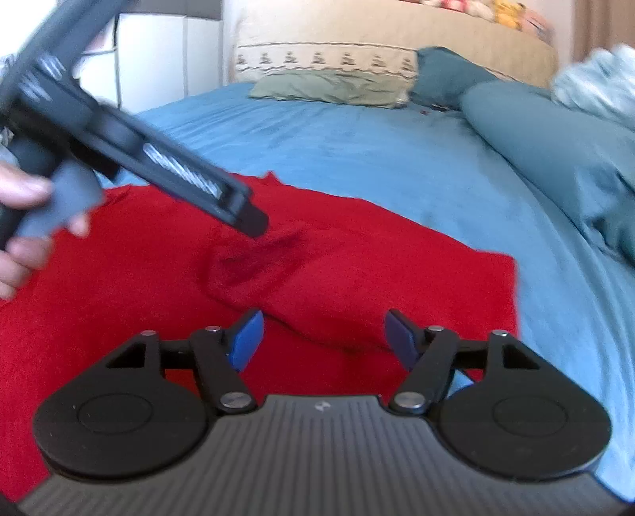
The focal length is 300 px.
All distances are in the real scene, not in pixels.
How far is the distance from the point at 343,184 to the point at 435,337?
29.6 cm

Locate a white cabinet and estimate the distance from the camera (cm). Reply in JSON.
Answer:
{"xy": [166, 59], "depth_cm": 109.3}

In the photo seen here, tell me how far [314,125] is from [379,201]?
1.410 ft

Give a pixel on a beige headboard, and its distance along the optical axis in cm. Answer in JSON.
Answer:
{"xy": [357, 35], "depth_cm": 119.9}

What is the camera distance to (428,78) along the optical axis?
1.110 meters

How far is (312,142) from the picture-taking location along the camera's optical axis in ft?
1.713

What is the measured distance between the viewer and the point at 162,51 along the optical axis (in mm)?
1038

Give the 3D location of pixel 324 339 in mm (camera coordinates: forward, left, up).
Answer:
(160, -1, -49)

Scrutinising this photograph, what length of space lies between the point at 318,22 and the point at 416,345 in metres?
1.678

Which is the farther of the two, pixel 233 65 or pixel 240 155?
pixel 233 65

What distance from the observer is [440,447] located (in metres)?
0.043

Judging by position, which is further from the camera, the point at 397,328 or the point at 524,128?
the point at 524,128

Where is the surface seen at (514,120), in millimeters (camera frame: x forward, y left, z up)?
(476, -403, 274)

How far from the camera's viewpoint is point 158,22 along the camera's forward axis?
3.025 ft

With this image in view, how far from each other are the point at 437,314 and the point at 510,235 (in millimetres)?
188

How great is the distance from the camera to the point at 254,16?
1.276 m

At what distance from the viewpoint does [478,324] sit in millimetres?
143

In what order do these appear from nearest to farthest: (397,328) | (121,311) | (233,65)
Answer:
(397,328) → (121,311) → (233,65)

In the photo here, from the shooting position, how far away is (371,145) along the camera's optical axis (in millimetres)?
518
